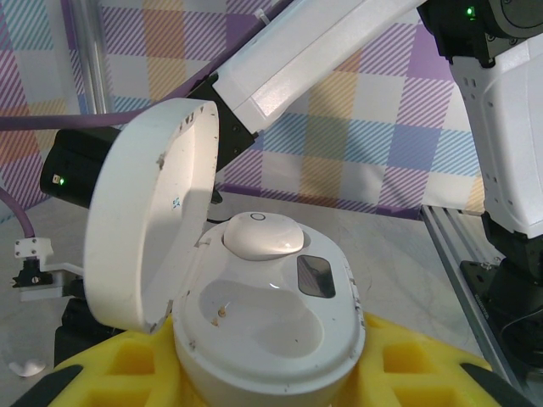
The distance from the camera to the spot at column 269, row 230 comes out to 8 centimetres.
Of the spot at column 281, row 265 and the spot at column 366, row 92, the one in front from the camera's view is the spot at column 281, row 265.
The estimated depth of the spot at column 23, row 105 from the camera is 58 centimetres.
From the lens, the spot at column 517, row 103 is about 27 centimetres away.
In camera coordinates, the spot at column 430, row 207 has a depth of 70 centimetres.
